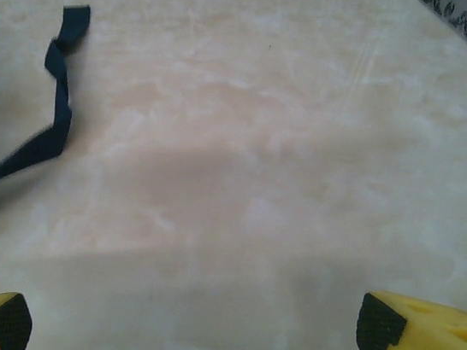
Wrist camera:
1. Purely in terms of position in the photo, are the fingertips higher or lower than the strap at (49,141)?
lower
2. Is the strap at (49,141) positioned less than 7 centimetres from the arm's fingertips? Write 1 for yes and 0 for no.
0
